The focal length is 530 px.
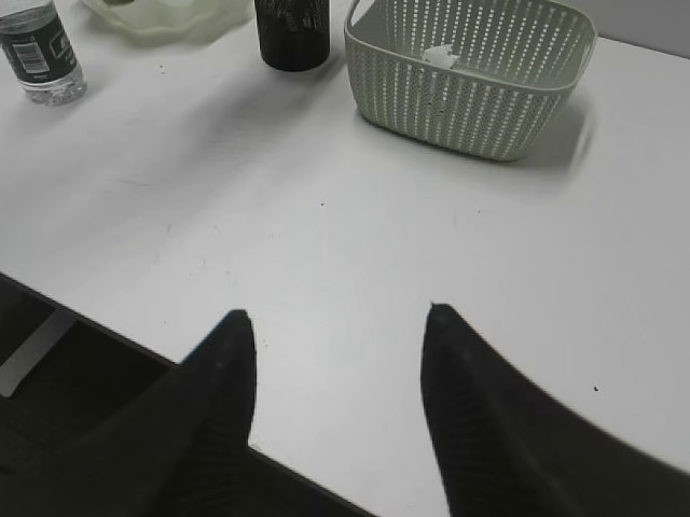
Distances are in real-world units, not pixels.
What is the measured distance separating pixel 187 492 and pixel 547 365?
33.1 cm

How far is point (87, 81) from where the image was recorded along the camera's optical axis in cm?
54.9

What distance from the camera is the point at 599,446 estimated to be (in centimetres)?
6.9

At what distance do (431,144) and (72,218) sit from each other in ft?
1.045

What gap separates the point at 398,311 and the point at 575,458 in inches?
12.55

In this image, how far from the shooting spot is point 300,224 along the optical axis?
17.10 inches

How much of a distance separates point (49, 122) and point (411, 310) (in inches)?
15.35

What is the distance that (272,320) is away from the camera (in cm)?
37.8

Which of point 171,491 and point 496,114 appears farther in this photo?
point 496,114

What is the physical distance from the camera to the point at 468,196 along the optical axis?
17.99 inches

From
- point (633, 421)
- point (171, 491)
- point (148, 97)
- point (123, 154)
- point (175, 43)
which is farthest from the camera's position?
point (175, 43)

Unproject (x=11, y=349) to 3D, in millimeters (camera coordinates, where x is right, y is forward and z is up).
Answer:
(-718, 1141, -238)

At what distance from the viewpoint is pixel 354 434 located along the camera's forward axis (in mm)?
329

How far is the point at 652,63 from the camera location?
0.584 metres

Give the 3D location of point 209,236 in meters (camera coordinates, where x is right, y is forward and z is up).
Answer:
(-0.111, 0.425, 0.002)

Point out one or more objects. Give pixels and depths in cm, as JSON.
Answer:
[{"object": "bottle", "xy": [38, 49], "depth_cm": 47.7}, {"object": "basket", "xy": [473, 101], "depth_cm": 43.2}, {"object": "pen holder", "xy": [292, 31], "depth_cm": 54.0}]

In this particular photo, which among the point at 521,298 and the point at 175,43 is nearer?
the point at 521,298

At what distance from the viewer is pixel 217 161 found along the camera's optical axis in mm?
479
